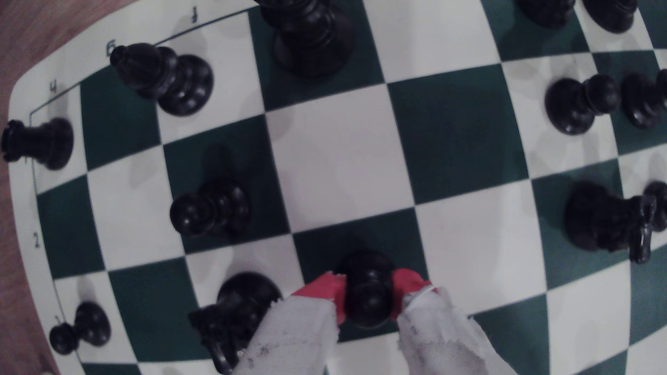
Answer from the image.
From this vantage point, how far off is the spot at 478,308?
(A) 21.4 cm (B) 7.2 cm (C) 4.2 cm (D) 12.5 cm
(D)
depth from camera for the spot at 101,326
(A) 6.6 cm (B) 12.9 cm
(B)
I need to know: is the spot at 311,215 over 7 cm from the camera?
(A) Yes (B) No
(A)
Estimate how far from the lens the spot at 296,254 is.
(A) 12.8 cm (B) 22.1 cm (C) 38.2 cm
(A)
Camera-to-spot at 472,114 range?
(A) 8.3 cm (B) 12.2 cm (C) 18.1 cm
(B)
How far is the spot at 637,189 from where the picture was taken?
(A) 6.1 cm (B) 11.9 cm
(B)
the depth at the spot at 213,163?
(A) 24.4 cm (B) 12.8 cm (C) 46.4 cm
(B)
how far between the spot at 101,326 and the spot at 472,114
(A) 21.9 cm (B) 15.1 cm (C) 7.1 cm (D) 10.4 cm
(B)
